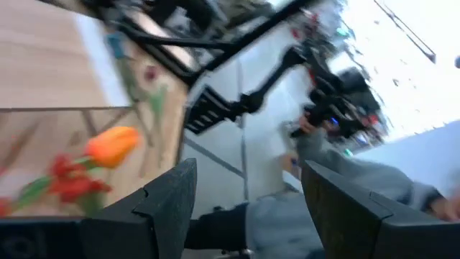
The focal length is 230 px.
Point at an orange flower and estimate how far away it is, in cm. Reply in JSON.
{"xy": [109, 147], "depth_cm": 20.5}
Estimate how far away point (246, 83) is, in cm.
348.2
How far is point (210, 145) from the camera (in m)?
2.282
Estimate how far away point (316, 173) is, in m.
0.093
